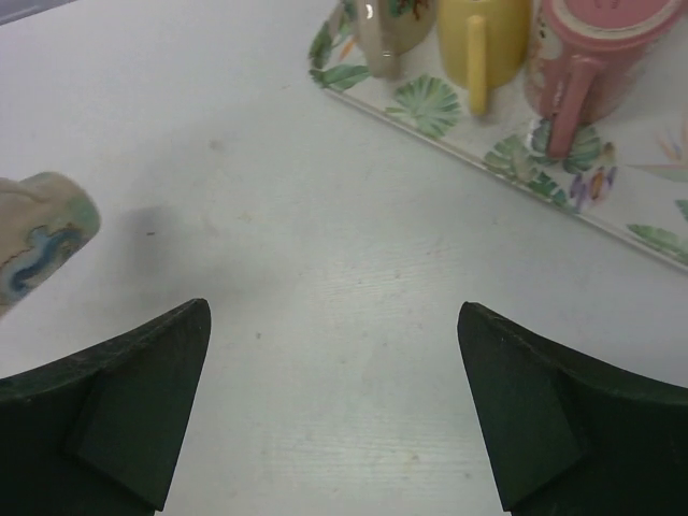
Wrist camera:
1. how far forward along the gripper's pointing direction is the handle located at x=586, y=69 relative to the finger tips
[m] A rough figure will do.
0.19 meters
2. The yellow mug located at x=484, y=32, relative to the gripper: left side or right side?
Right
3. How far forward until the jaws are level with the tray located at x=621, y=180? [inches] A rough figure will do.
8 inches
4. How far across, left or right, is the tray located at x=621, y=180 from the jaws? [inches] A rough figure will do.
9 inches to the right
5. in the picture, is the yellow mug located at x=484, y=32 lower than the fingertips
No
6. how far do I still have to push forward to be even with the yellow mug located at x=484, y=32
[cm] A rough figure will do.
25 centimeters
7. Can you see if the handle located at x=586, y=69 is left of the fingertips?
No
